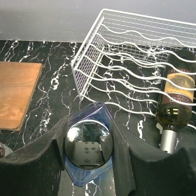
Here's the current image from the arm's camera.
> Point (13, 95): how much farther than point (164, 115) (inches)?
approx. 3.7 inches
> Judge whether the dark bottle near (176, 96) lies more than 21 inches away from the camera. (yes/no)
no
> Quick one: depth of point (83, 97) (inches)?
approx. 19.2 inches
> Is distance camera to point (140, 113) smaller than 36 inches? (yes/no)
yes
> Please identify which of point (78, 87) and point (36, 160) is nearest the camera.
point (36, 160)
